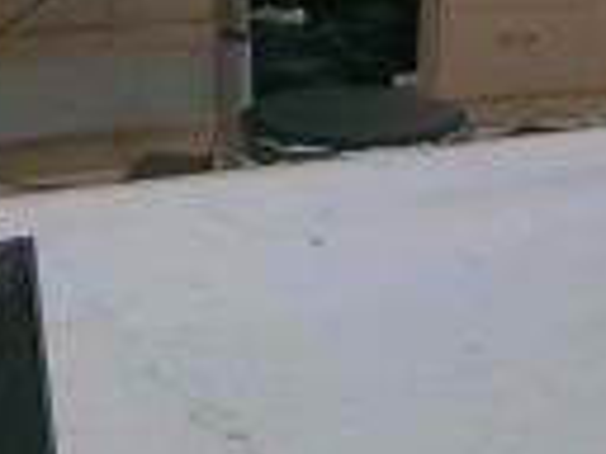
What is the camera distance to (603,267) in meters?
0.393

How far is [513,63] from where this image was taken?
2643mm

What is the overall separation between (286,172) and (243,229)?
9.6cm

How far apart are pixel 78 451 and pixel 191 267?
136 millimetres

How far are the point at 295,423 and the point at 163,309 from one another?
8.8 cm

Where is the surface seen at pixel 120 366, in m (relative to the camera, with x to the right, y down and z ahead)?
(-0.052, 0.040, 0.299)

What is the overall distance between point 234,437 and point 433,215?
214 millimetres

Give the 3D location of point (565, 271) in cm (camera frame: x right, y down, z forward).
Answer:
(10.1, 1.7, 38.8)

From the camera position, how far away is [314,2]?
2.402 m

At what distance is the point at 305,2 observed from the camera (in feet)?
7.840

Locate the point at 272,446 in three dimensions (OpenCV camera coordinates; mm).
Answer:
(-7, 55, 256)

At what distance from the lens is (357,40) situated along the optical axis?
2.470 m

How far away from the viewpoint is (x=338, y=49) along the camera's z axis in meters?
2.456

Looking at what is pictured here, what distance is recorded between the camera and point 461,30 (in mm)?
2547

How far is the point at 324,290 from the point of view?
0.360 meters

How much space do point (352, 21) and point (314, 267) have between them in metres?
2.128

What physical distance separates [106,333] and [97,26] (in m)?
1.734

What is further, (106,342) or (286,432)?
(106,342)

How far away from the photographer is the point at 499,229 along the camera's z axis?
43.4 cm
